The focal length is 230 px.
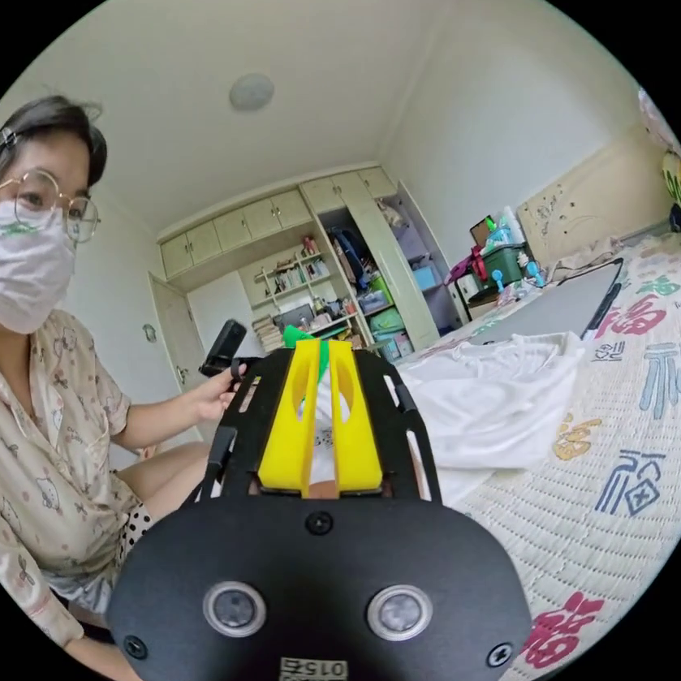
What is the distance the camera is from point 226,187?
243.1cm

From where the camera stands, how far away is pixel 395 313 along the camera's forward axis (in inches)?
112.39

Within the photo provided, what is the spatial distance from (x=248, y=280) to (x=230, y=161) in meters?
1.730

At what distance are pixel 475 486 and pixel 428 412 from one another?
18.2cm

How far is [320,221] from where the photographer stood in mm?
2929

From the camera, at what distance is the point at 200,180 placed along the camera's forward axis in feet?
6.921

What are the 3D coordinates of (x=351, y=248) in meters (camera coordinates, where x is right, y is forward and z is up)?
(0.149, 2.851, 1.196)

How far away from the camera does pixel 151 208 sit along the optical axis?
2.062m

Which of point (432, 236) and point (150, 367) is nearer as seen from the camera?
point (150, 367)

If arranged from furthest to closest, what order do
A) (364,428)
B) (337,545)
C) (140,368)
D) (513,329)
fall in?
1. (140,368)
2. (513,329)
3. (364,428)
4. (337,545)

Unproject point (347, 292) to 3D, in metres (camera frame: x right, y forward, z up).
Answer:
(0.097, 2.885, 0.613)

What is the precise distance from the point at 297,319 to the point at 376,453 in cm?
301.5

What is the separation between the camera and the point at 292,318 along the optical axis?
118.57 inches

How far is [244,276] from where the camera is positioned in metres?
3.258

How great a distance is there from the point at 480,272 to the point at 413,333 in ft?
3.742

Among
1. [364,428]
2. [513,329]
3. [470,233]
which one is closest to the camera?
[364,428]

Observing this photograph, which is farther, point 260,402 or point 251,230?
point 251,230

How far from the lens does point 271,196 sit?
2829 millimetres

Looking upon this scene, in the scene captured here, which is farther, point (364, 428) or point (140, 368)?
point (140, 368)

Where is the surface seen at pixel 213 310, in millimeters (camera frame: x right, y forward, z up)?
(-1982, 3196, 482)

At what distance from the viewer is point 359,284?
292.4cm

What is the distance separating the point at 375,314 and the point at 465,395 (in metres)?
2.609

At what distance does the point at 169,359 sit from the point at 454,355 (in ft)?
9.130
